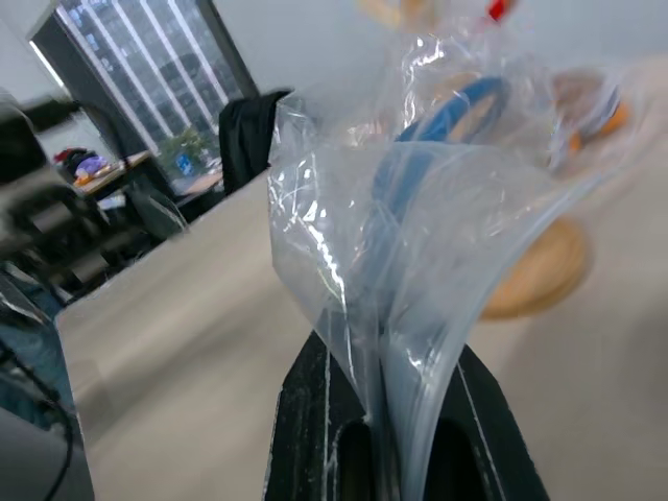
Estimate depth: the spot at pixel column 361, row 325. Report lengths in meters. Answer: 0.075 meters
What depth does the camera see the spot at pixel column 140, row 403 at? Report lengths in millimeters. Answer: 356 millimeters
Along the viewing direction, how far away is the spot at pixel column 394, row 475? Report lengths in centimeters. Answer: 6.4 centimeters
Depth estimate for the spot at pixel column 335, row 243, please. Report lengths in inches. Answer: 3.8 inches
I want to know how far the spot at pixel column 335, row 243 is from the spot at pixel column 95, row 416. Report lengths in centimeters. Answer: 37.6 centimeters
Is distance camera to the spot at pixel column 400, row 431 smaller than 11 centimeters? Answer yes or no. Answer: yes
